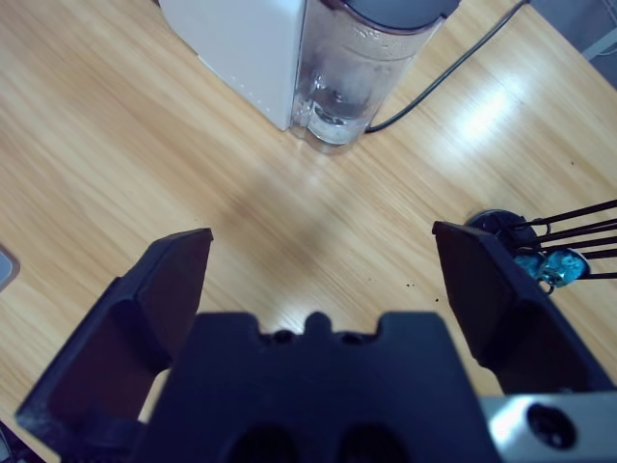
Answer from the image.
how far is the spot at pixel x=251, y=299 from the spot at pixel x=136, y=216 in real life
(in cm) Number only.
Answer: 13.8
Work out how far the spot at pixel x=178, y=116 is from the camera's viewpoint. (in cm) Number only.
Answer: 30.1
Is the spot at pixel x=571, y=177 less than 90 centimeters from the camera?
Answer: yes
